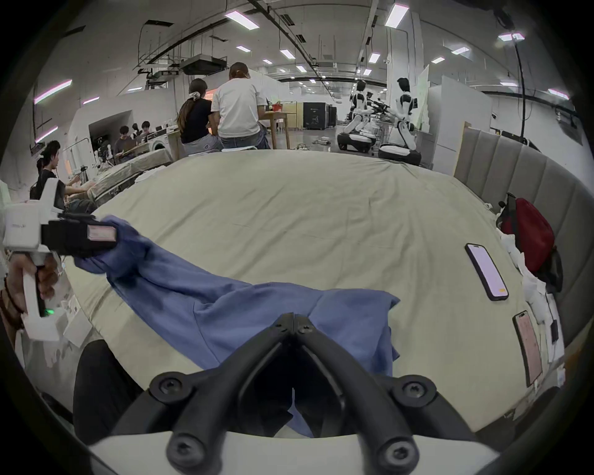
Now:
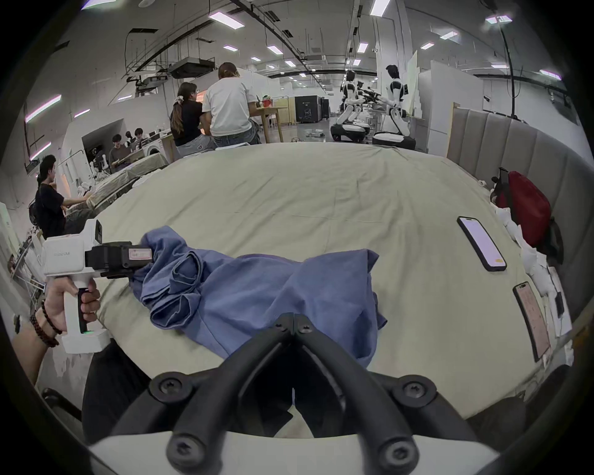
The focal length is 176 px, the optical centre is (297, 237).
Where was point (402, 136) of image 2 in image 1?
[408, 150]
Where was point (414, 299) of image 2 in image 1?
[423, 331]
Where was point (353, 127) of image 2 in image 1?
[359, 137]
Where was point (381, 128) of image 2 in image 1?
[388, 140]
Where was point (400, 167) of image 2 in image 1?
[410, 186]
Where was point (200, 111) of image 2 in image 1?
[209, 110]
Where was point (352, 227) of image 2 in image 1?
[365, 252]
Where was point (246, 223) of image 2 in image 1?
[255, 239]
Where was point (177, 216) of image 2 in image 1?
[182, 223]
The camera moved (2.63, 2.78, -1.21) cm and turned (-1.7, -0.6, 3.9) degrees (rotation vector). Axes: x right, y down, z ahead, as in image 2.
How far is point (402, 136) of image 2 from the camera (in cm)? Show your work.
In image 1: (408, 150)
Lens distortion: too large to triangulate
Depth by eye ≈ 211.4 cm
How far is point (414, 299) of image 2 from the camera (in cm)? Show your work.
In image 1: (423, 331)
Lens distortion: too large to triangulate
Depth by eye ≈ 18.6 cm
